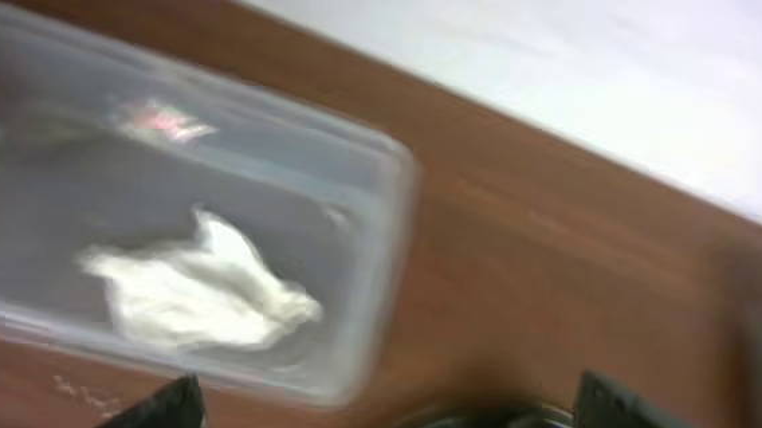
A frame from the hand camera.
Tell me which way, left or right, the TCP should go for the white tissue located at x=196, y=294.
Left.
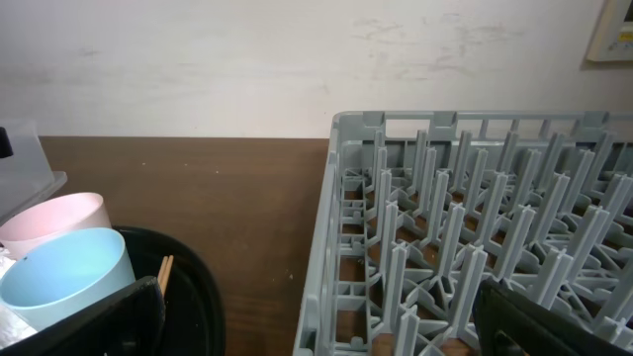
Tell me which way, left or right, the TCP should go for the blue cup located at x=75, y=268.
Left.
